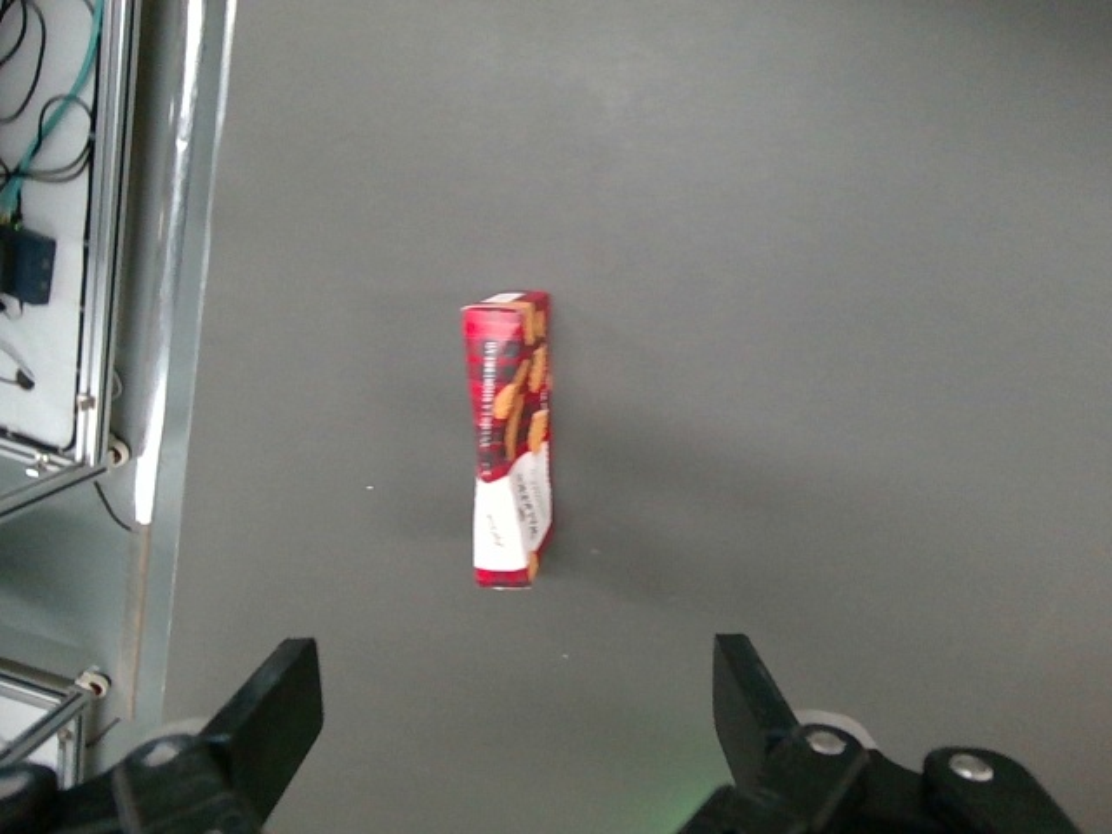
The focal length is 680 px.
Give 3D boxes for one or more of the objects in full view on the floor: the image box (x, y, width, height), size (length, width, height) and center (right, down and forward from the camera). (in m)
red snack box: [462, 290, 91, 297], [0.212, 0.049, 0.110], [-0.031, 0.010, 0.526] m

